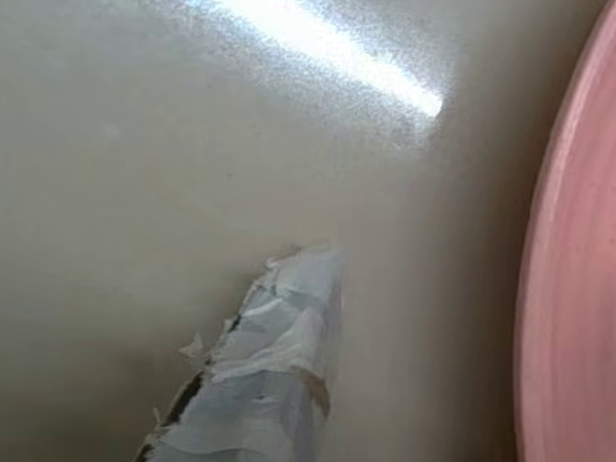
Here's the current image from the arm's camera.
### is the spot at pixel (492, 444) further away than 4 inches from cam
Answer in JSON.
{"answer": true}

### Along the viewing direction, how far away is the spot at pixel (327, 70), in inches? Answer in JSON.
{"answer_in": 5.5}

### what is distance of the spot at pixel (114, 249) to the camera
Answer in inches. Answer in JSON.
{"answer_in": 5.3}

### The spot at pixel (321, 9) — depth, in inches? Answer in JSON.
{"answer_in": 5.5}

